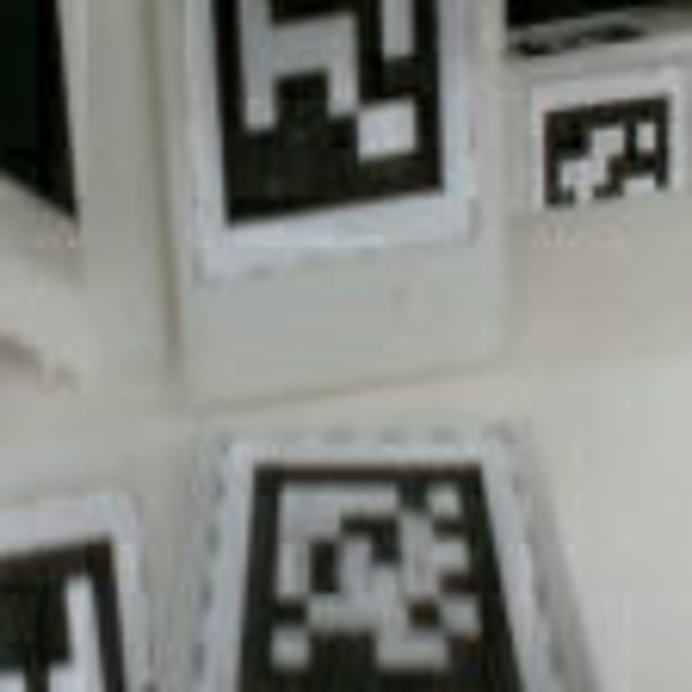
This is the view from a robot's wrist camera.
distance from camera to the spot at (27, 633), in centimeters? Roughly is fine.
Approximately 10 centimeters
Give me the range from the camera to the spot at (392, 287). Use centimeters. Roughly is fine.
Approximately 10 centimeters
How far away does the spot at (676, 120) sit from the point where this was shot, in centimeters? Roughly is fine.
Approximately 16 centimeters
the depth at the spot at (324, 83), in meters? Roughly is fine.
Approximately 0.10 meters
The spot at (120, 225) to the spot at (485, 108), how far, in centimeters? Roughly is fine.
Approximately 4 centimeters
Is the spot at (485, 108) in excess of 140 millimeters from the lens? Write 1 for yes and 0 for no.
0
